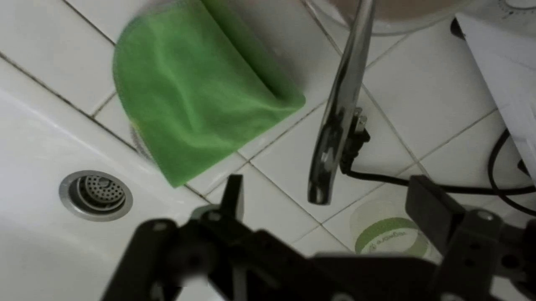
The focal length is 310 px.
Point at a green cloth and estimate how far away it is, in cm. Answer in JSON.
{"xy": [201, 92], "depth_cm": 20.2}
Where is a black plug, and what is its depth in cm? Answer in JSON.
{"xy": [354, 144], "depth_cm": 24.3}
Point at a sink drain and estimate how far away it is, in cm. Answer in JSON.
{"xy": [98, 195], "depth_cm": 50.8}
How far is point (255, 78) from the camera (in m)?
0.194
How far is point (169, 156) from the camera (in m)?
0.240
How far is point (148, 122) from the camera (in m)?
0.225
